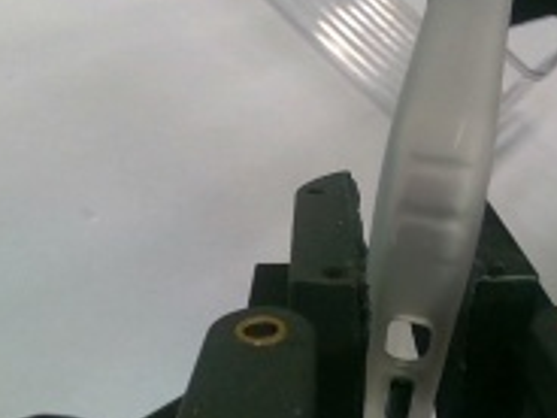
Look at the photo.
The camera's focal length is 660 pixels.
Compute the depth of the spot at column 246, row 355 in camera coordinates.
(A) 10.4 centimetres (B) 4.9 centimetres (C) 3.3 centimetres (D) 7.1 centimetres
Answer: (D) 7.1 centimetres
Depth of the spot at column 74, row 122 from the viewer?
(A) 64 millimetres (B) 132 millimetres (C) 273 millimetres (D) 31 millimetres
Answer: (C) 273 millimetres
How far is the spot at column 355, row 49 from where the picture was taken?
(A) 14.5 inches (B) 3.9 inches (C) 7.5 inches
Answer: (A) 14.5 inches
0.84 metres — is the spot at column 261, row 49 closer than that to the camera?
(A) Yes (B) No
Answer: (A) Yes
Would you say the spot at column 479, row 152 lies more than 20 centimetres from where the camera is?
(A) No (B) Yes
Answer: (A) No
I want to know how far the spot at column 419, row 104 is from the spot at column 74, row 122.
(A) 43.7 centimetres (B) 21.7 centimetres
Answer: (B) 21.7 centimetres
